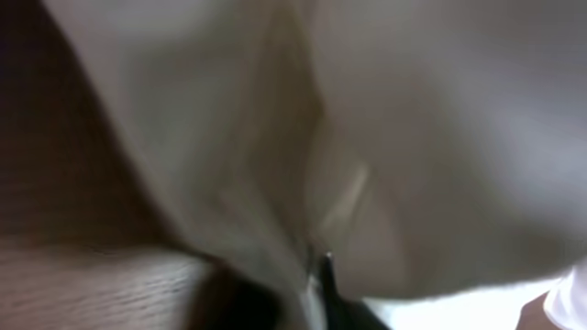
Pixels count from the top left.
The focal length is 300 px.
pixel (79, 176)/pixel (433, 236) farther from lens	Pixel (433, 236).
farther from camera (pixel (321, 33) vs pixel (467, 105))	Pixel (467, 105).
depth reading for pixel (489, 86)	117mm.
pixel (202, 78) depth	76mm.
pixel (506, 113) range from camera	127mm.
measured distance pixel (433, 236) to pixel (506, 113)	63mm.
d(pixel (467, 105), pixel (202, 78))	100mm.
